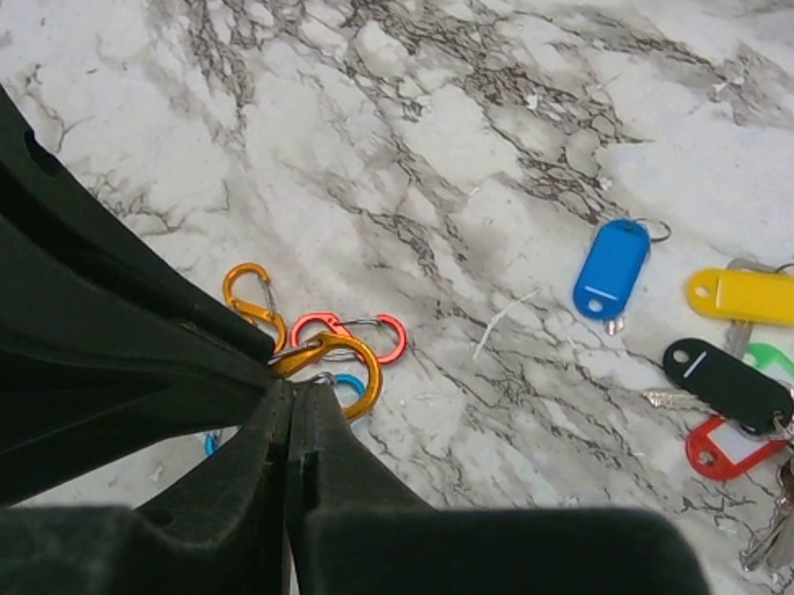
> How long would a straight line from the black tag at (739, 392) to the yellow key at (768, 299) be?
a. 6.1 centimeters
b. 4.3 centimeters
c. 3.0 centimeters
b
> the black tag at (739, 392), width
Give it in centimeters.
2.2 centimeters
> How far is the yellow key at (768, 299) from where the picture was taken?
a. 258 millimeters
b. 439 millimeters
a
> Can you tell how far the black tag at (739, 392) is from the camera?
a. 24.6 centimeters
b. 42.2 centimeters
a
